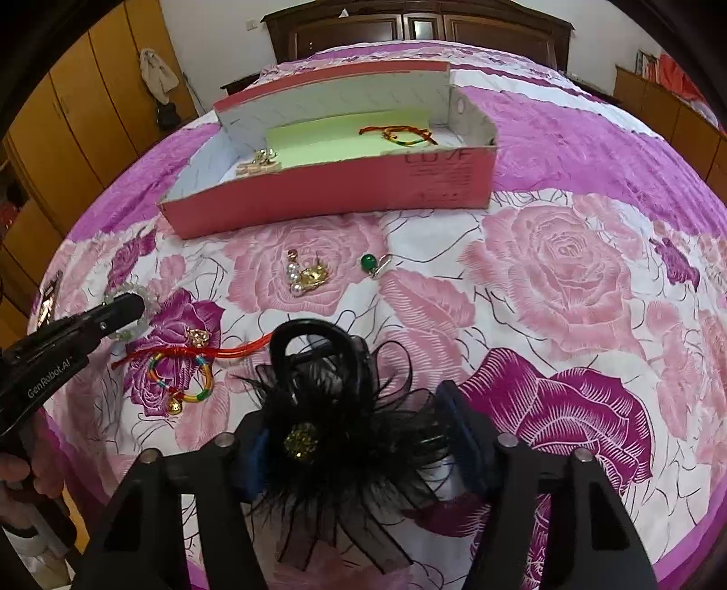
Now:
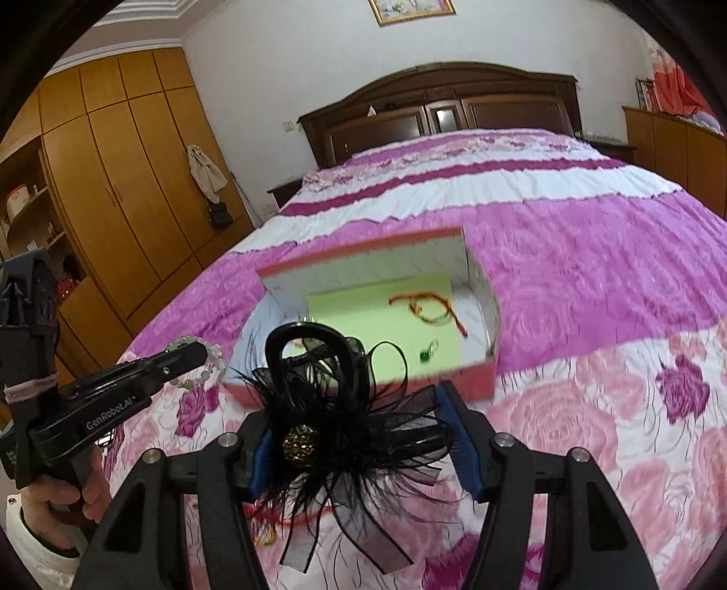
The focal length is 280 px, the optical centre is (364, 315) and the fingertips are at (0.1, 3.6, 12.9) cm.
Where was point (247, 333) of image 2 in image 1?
[196, 163]
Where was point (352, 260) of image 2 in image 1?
[326, 85]
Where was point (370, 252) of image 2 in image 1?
[347, 77]
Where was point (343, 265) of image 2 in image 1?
[314, 93]
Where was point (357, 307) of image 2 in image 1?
[323, 136]
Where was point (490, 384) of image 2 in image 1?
[488, 185]
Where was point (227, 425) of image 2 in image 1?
[162, 266]
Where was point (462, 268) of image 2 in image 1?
[443, 106]
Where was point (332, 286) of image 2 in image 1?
[298, 117]
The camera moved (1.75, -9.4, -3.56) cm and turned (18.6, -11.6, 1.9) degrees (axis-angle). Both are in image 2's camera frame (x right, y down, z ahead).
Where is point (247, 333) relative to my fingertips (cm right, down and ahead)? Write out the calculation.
Match in image 1: (196, 163)
Lens distortion: too large to triangulate
Depth by eye: about 32.7 cm
Right of the camera: about -14.6 cm
Down from the camera: about 2.2 cm
Offset = (right, down, depth) - fingertips = (-14.6, 2.2, 32.7) - (0.1, 3.6, 12.9) = (-14.7, -1.4, 19.8) cm
Between the fingers? no
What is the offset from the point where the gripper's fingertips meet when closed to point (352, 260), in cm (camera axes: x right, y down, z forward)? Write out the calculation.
Match in image 1: (326, 85)
Lens distortion: too large to triangulate
Depth by eye: about 32.5 cm
Right of the camera = (x - centre x) * depth / focal length = (352 - 364) * 32.5 / 280 = -1.4 cm
Down from the camera = (y - centre y) * depth / focal length = (260 - 315) * 32.5 / 280 = -6.4 cm
Offset = (right, down, depth) - fingertips = (-1.4, -6.4, 32.5) - (0.1, 3.6, 12.9) = (-1.5, -10.0, 19.6) cm
Between the fingers? no
